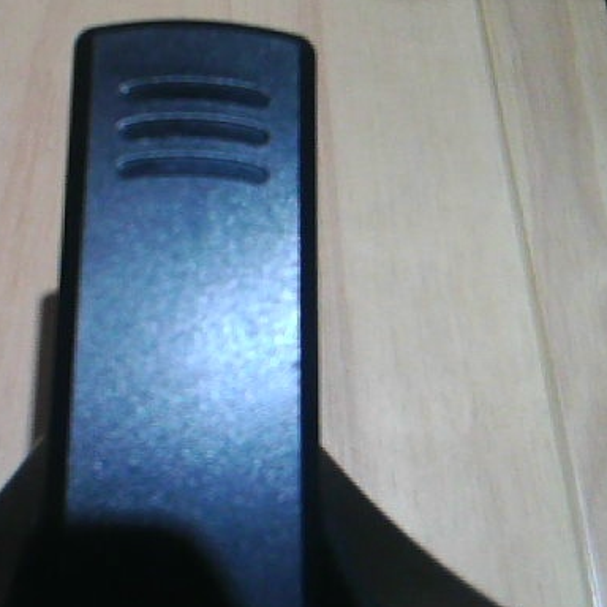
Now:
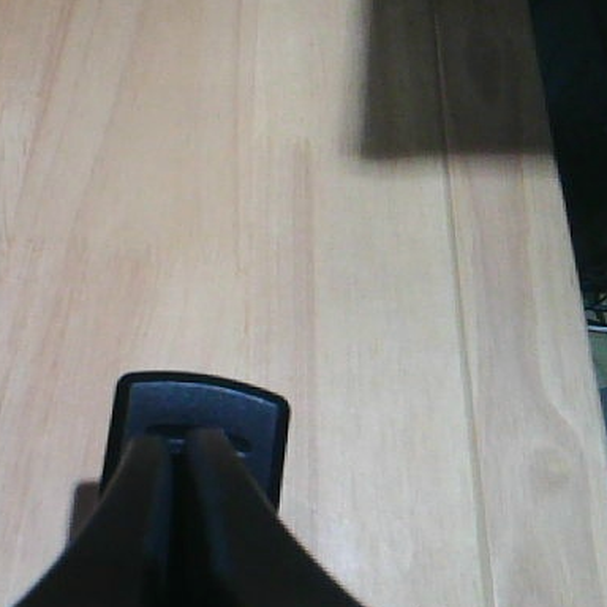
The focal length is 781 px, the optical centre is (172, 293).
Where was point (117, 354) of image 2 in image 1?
hidden
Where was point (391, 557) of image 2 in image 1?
[445, 418]
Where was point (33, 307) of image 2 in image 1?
out of view
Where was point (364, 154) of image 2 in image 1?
out of view
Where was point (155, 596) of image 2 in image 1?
on the gripper
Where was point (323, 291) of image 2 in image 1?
[341, 122]
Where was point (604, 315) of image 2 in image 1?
hidden
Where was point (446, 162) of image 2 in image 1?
out of view
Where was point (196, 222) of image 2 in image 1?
hidden
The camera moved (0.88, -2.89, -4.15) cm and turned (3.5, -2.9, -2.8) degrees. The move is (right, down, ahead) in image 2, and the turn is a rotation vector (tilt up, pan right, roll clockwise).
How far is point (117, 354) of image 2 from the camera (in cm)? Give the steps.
Same point in image 1: hidden, so can't triangulate
Depth ≈ 23.5 cm
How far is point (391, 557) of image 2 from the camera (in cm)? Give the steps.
Same point in image 1: (445, 418)
Lens distortion: small
With the camera's turn undone = (445, 418) rotated by (-3.5, 2.9, 2.8) degrees = (486, 485)
Parallax in x = 486 − 391 = 95 px
Pixels from centre = 486 − 172 = 314 px
Depth = (focal length × move right − pixels from centre × move ahead) ÷ parallax = (781 × 0.88 − 314 × (-4.15)) ÷ 95 = (687.28 − (-1303.1)) ÷ 95 = 1990.38 ÷ 95 = 21.0 cm
